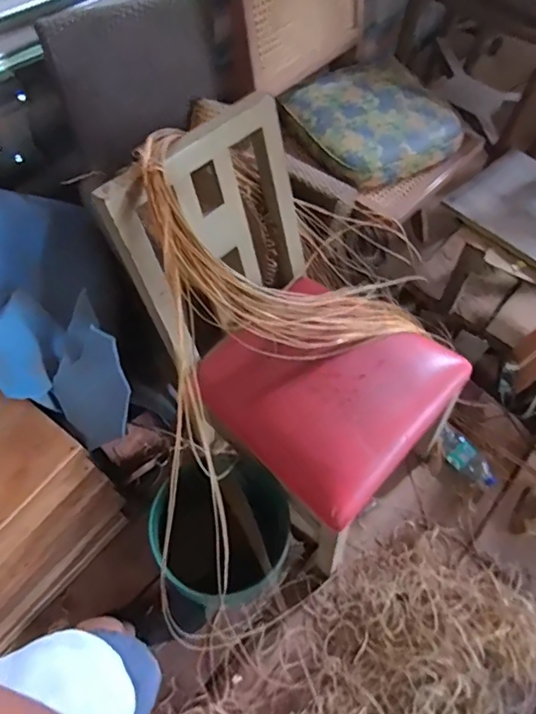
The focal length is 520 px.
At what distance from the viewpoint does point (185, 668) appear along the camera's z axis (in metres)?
1.165

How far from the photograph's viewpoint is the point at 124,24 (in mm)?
1106

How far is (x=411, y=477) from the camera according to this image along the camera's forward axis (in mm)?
1425

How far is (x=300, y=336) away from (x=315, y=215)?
0.387 meters

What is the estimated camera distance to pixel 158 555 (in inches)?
39.55

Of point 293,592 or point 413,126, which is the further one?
point 413,126

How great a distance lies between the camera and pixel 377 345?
3.593 feet

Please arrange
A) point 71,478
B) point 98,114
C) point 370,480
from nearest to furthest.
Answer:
1. point 370,480
2. point 71,478
3. point 98,114

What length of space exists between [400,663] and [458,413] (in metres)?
0.701

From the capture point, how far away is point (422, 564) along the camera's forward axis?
49.52 inches

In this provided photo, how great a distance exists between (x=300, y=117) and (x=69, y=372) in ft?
2.961

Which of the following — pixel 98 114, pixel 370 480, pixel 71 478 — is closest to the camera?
pixel 370 480

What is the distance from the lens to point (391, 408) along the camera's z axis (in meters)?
1.030

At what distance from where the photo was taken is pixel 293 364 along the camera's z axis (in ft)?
3.487

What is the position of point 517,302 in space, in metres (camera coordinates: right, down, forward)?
(0.826, -0.180, 1.715)

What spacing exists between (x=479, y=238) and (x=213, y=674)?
1.277 metres

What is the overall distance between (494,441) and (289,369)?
77.8 centimetres

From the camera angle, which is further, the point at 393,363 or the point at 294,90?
the point at 294,90

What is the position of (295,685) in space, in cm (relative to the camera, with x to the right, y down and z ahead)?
(6.2, 74.2, 116.9)

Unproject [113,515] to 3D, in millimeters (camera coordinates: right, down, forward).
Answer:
(-374, 383, 1251)

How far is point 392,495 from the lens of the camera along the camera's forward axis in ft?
4.540

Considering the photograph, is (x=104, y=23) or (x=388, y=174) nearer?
(x=104, y=23)

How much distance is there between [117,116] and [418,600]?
4.484ft
